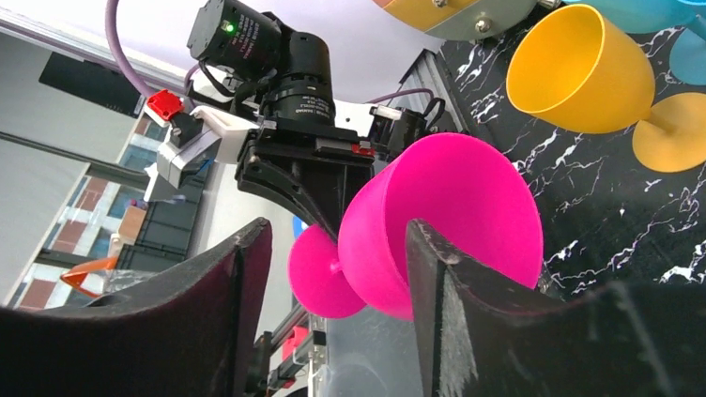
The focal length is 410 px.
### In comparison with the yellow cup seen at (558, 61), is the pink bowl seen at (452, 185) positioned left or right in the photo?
left

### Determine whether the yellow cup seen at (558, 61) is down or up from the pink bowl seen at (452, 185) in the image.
up

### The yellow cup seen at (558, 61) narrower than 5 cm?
no

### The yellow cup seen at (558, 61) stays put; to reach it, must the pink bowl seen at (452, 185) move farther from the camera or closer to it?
farther

